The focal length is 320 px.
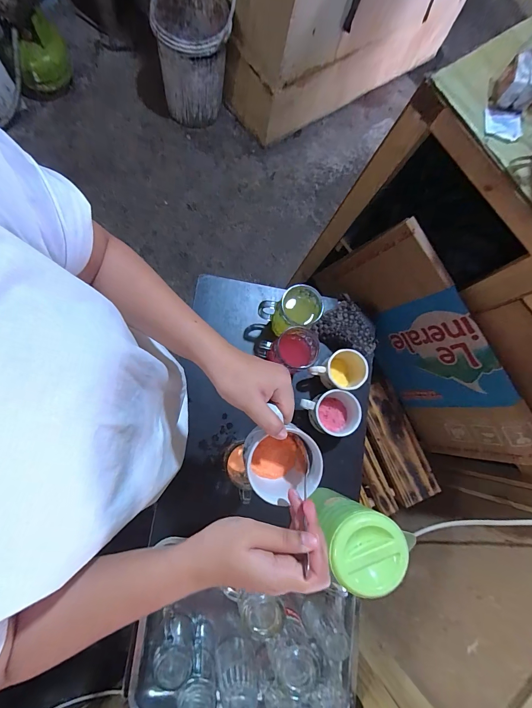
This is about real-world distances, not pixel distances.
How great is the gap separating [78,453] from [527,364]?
2.292ft

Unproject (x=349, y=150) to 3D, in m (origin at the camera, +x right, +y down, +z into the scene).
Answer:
(0.364, -0.919, 1.579)

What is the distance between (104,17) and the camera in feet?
4.561

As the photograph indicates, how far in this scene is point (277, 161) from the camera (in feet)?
4.927

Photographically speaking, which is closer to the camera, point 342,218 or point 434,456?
point 342,218

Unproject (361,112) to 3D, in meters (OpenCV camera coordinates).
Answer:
(0.429, -1.120, 1.636)

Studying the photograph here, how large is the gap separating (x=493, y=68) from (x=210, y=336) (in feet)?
1.714

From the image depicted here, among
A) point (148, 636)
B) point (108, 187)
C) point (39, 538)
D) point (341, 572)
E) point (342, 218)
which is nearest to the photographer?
point (39, 538)

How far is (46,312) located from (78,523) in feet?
0.541

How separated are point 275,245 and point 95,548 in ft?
4.504

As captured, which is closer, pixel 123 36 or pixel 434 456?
pixel 434 456

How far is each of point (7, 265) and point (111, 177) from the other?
1.479m

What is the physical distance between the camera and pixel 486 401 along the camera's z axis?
65.9 cm

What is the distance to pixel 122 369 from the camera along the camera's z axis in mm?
280

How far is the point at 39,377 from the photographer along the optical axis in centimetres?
20.8

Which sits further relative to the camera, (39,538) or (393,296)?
(393,296)

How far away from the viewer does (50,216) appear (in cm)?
25.3

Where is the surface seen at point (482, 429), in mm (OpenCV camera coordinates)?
(433, 160, 690)

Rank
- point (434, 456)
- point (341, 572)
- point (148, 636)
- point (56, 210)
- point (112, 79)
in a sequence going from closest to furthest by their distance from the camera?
point (56, 210) < point (341, 572) < point (148, 636) < point (434, 456) < point (112, 79)

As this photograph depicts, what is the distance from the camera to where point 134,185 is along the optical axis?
4.598ft

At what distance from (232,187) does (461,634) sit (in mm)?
1625

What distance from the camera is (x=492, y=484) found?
2.696 ft

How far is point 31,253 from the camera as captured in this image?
208mm
